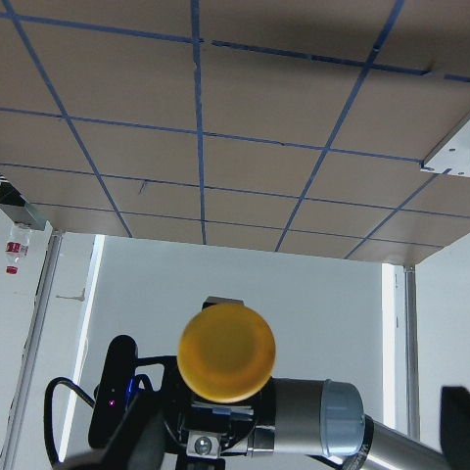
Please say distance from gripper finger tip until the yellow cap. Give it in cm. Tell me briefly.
4.0cm in a straight line.
